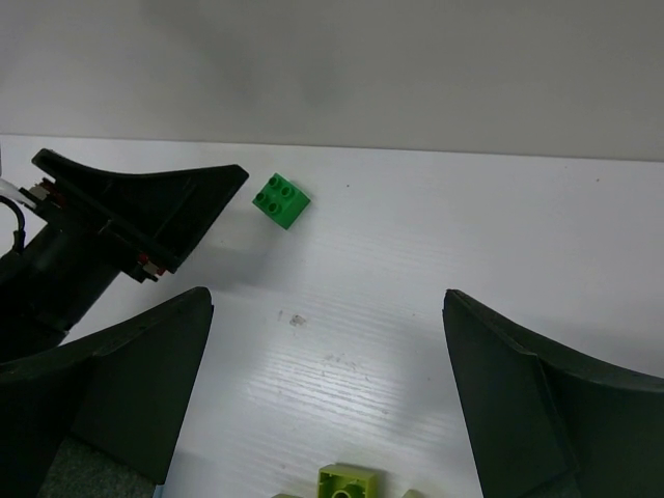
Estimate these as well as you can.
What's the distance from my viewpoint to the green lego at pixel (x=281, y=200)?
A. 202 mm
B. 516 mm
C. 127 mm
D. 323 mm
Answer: D
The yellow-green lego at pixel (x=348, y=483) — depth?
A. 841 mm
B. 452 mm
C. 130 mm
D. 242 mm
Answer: D
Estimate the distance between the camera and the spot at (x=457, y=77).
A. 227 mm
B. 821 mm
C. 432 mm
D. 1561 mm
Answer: A
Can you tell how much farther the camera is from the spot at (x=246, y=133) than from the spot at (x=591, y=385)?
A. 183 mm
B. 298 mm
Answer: B
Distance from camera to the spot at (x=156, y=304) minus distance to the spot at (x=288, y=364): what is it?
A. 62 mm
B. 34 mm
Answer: A
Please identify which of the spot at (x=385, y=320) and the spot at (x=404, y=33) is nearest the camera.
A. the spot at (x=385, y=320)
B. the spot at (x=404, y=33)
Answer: B
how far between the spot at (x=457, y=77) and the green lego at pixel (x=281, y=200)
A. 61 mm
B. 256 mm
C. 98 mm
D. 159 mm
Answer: D
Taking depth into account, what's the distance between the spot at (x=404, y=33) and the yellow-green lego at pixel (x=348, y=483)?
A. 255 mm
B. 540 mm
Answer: A
